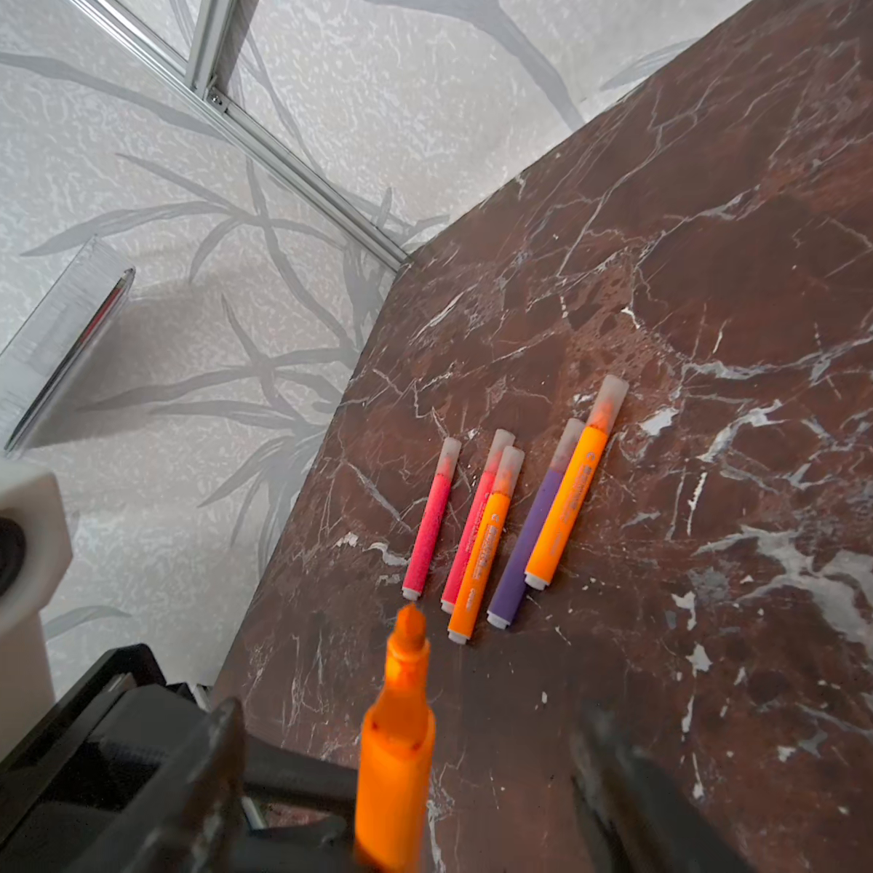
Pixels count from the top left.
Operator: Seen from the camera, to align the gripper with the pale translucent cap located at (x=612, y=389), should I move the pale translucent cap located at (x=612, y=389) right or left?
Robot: left
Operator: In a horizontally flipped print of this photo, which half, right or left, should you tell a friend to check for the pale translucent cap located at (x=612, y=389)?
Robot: left
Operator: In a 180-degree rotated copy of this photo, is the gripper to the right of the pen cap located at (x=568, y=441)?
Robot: yes
